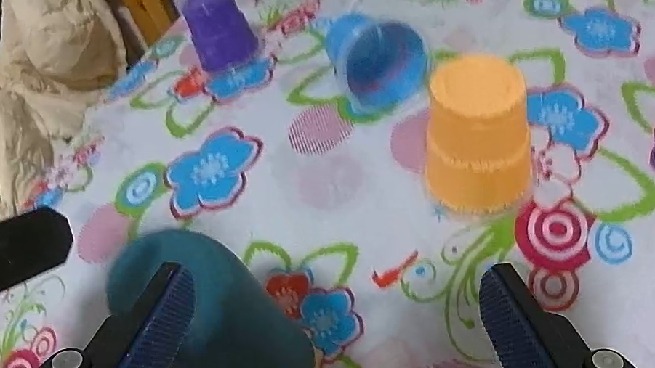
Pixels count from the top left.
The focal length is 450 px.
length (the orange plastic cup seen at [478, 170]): 91 mm
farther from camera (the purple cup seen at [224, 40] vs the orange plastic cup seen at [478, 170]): The purple cup
